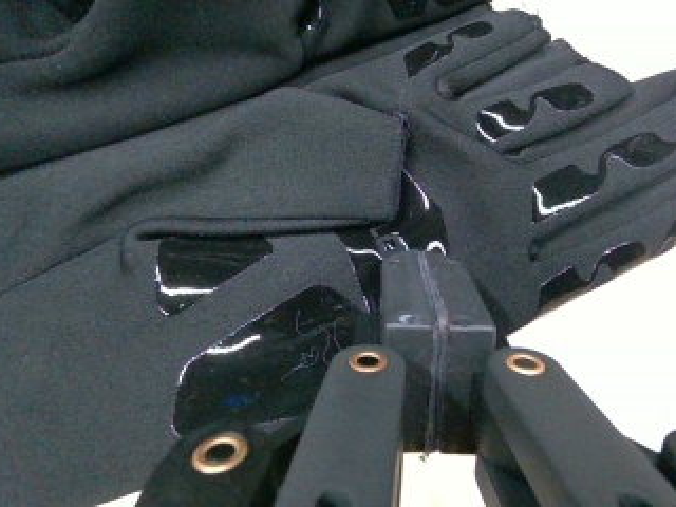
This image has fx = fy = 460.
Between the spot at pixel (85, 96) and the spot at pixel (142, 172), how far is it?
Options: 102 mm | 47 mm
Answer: 47 mm
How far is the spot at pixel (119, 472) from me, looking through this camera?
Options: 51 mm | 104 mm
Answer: 104 mm
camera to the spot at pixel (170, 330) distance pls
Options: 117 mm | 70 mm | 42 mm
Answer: 117 mm
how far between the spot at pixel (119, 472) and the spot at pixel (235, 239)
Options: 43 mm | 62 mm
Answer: 62 mm
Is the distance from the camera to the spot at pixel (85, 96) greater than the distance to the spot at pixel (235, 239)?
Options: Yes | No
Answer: Yes
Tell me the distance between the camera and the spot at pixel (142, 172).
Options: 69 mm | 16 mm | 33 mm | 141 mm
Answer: 141 mm
